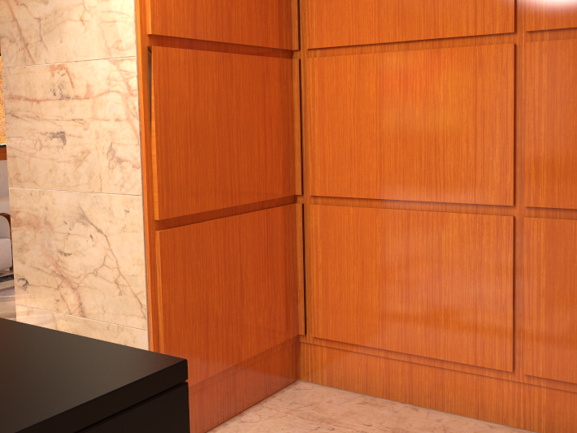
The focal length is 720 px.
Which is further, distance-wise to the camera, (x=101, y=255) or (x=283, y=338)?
(x=283, y=338)

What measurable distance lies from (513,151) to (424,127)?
46 centimetres

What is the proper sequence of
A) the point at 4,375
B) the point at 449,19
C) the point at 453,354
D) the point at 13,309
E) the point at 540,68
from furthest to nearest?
the point at 13,309 → the point at 453,354 → the point at 449,19 → the point at 540,68 → the point at 4,375

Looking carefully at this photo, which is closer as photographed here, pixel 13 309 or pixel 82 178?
pixel 82 178

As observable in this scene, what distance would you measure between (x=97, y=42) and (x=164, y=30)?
311 millimetres

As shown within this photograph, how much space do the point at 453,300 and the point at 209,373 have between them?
1242 millimetres

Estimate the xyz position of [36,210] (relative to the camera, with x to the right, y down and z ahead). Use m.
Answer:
(-1.23, -0.03, 3.55)

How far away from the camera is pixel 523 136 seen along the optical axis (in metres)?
3.29

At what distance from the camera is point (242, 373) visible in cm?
379

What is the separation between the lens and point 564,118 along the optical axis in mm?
3156

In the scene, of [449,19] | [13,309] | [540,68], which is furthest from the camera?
[13,309]

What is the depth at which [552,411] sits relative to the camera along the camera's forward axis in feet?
11.1

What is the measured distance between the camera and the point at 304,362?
4182mm

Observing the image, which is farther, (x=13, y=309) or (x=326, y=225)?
(x=13, y=309)

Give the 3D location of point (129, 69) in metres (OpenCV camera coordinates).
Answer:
(-0.68, -0.63, 3.08)

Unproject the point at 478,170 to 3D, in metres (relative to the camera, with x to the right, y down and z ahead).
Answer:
(0.91, -0.22, 3.41)

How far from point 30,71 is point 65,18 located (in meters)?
0.35

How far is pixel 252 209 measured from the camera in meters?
3.75

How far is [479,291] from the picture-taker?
3490mm

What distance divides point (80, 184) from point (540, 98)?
84.2 inches

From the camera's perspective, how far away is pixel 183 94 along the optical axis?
3.23 metres

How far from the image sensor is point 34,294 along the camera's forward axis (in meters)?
3.64

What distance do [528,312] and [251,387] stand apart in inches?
58.2
